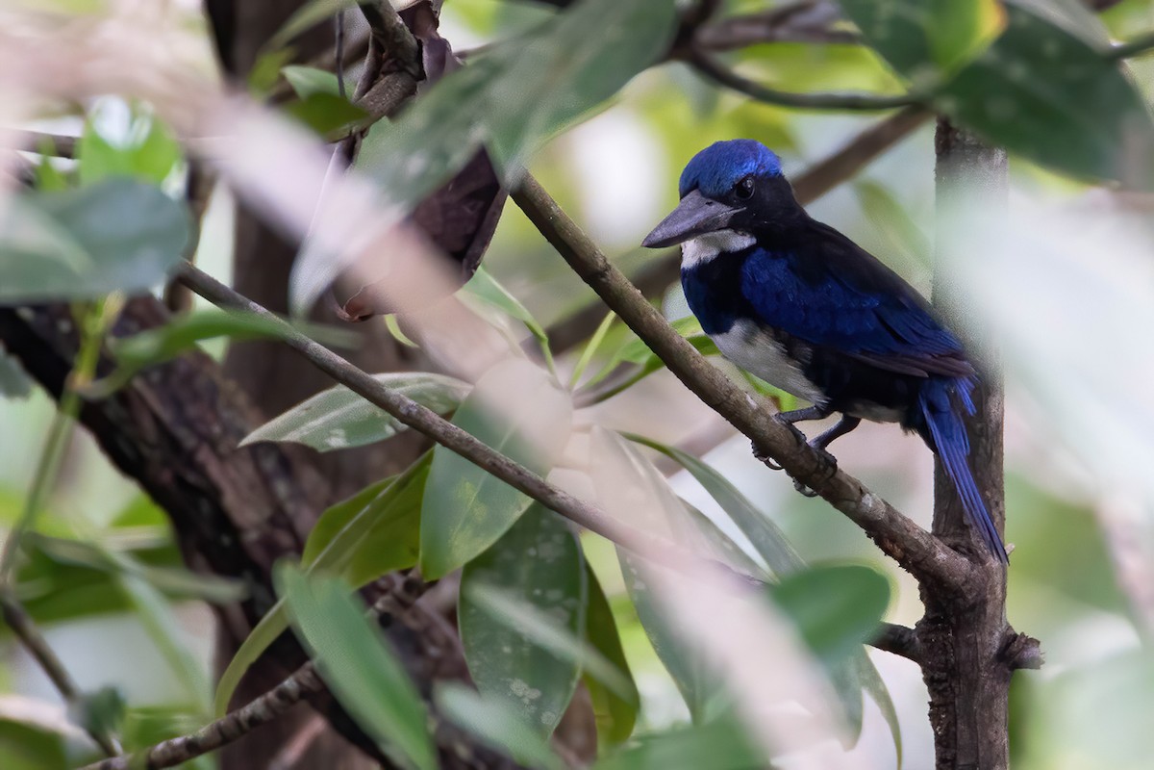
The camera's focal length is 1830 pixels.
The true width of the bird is 7.3 centimetres.
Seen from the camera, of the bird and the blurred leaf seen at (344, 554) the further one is the bird.
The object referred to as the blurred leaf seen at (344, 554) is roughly 12.1 centimetres long.
